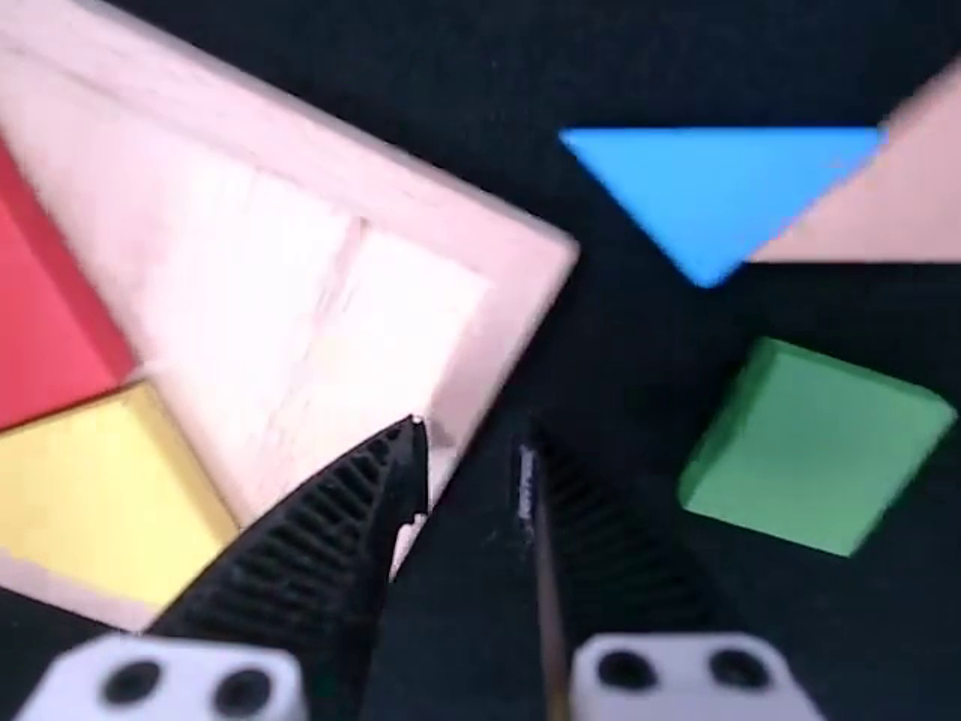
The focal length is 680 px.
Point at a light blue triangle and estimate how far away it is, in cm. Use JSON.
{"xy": [721, 181], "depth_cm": 10.6}
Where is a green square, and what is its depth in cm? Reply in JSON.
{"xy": [819, 442], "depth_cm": 12.3}
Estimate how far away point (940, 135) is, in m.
0.101
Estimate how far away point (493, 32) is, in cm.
10.5
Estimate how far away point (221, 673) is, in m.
0.073
